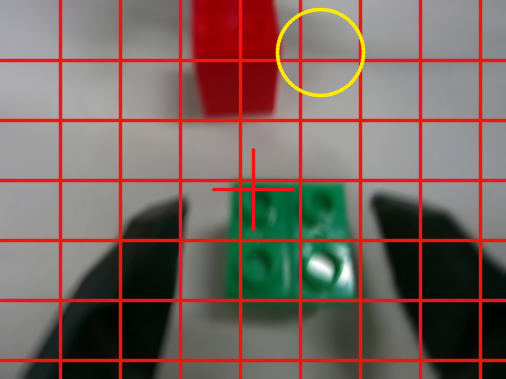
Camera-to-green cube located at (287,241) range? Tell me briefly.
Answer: Approximately 8.9 cm.
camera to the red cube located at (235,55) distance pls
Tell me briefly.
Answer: It's about 10.7 cm away.
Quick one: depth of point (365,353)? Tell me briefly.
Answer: 9.8 cm.
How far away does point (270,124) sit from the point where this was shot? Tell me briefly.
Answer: I'd say 13.8 cm.
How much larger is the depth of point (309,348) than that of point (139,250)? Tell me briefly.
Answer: Roughly 2.7 cm.
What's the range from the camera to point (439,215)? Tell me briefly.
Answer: 8.1 cm, roughly.
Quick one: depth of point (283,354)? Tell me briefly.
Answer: Its depth is about 9.9 cm.
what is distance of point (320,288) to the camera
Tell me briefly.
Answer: 8.3 cm, roughly.
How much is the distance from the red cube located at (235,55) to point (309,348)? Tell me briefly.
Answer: approx 10.1 cm
